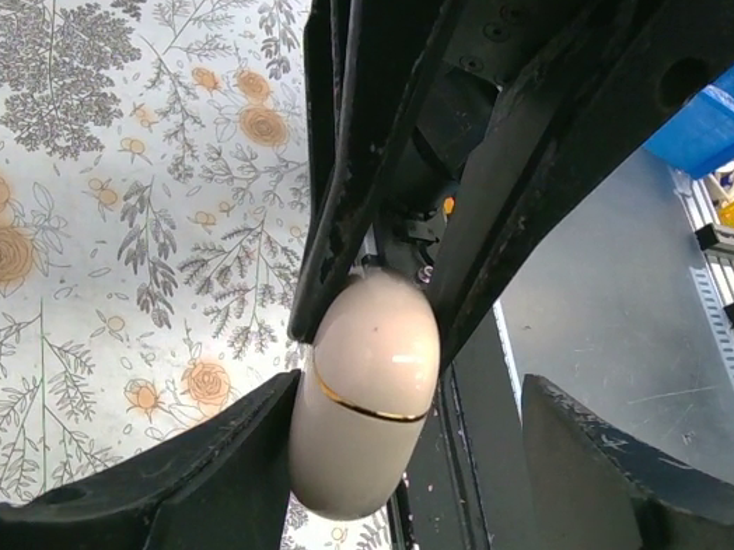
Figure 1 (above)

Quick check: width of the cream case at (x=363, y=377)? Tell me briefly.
Roughly 2 cm.
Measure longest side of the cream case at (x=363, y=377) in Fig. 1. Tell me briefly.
close to 5 cm
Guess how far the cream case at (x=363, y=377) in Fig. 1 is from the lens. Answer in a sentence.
I'd estimate 10 cm.
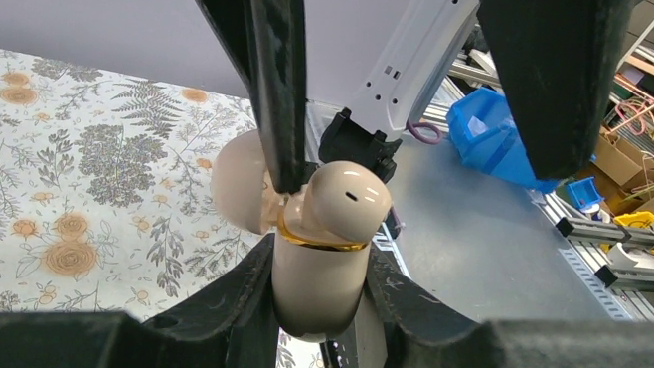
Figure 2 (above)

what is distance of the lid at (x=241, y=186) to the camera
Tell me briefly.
9 cm.
